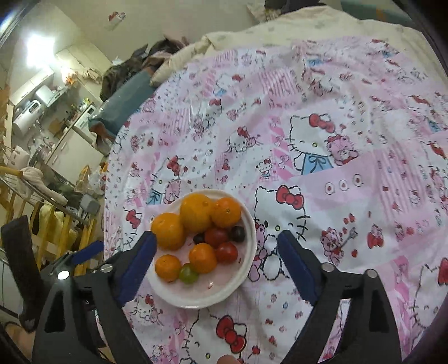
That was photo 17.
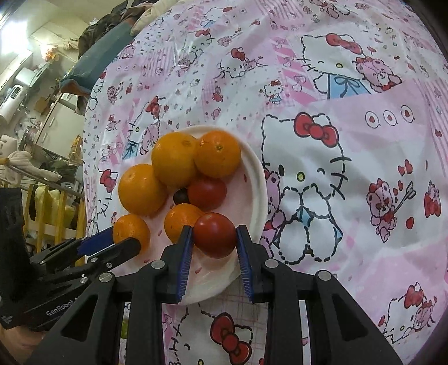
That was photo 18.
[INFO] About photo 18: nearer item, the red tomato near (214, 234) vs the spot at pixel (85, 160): The red tomato near (214, 234)
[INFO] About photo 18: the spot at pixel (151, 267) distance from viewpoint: 2.8 inches
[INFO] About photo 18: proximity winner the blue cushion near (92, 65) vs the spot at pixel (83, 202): The blue cushion near (92, 65)
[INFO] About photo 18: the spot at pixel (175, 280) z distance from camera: 2.7 inches
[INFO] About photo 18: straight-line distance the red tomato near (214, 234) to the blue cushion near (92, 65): 22.5 inches
